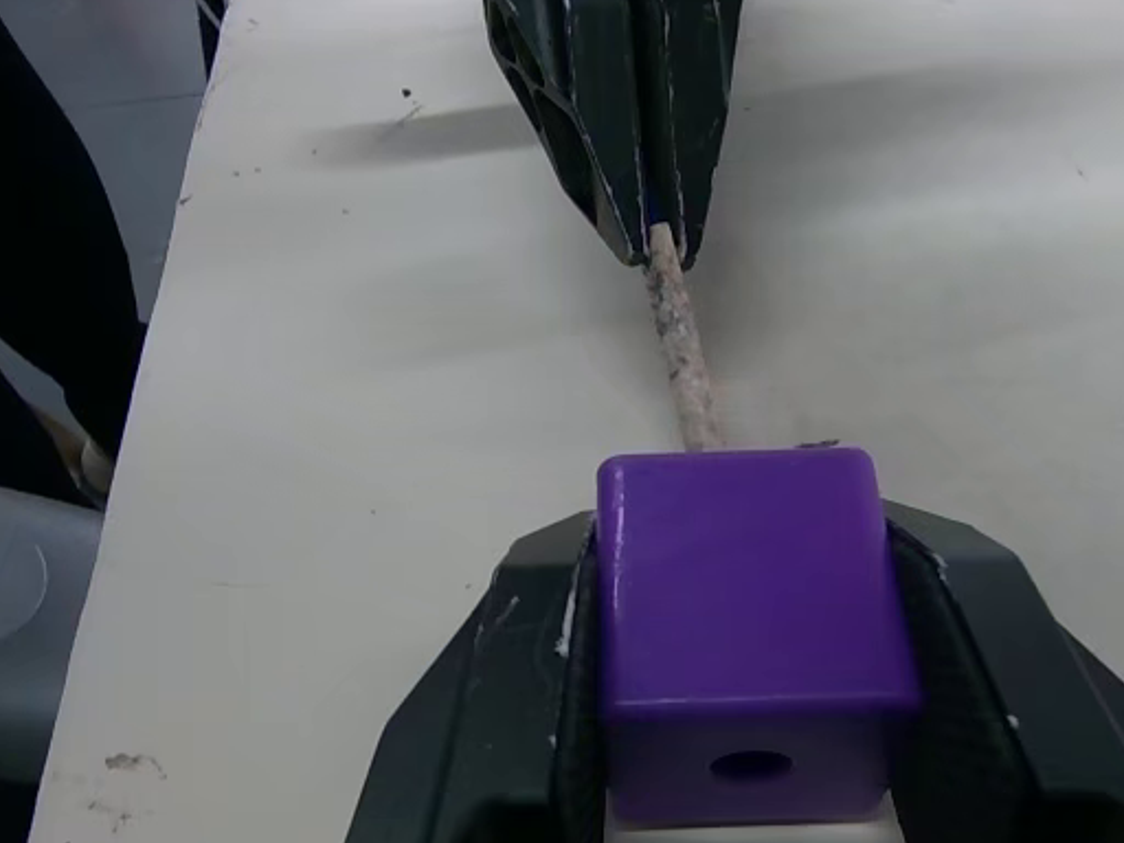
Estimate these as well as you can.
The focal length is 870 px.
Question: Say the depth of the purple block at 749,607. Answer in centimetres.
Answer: Roughly 7.7 cm.

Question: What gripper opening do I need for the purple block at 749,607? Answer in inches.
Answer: About 1.0 in.

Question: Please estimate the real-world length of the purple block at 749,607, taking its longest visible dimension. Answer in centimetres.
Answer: My estimate is 3.8 cm.

